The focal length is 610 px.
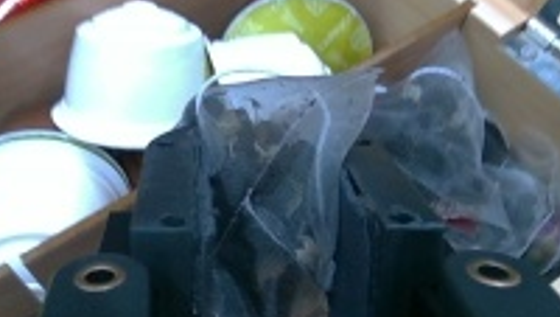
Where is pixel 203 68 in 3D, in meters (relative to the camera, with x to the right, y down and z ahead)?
(-0.023, -0.026, 0.176)

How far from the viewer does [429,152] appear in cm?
15.6

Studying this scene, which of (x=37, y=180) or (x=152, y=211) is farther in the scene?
(x=37, y=180)

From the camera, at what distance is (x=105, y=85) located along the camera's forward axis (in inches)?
6.47

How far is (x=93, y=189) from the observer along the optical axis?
6.53 inches

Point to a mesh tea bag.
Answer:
(284, 186)

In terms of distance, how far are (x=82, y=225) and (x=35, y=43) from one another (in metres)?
0.07

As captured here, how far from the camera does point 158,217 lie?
0.07 m

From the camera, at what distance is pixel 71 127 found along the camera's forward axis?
6.60 inches

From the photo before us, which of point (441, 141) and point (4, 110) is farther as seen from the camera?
point (4, 110)

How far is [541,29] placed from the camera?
173 mm

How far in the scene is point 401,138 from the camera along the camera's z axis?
6.08 inches

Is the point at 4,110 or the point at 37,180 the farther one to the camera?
the point at 4,110

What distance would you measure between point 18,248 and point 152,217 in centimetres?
9.2

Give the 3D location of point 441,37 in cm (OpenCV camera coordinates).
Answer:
(4.4, -3.4, 17.5)

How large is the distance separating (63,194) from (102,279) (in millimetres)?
96

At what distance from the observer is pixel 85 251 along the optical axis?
5.30 inches

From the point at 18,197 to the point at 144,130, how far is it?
3.8 centimetres
